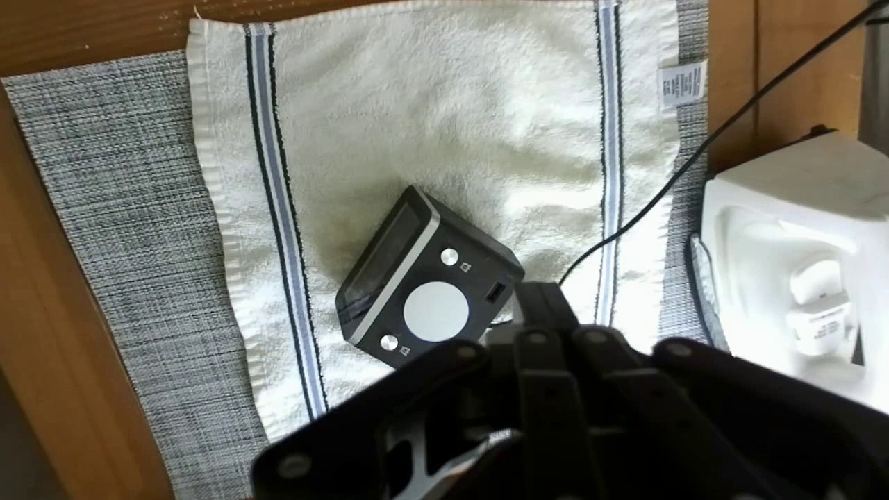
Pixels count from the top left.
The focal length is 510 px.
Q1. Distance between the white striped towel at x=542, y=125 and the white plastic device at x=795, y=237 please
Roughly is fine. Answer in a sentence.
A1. Going straight from the white striped towel at x=542, y=125 to the white plastic device at x=795, y=237 covers 0.17 m.

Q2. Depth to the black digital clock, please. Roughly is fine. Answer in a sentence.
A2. Along the camera's viewing axis, the black digital clock is 0.31 m out.

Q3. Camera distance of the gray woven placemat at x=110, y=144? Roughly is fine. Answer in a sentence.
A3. The range from the camera to the gray woven placemat at x=110, y=144 is 0.33 m.

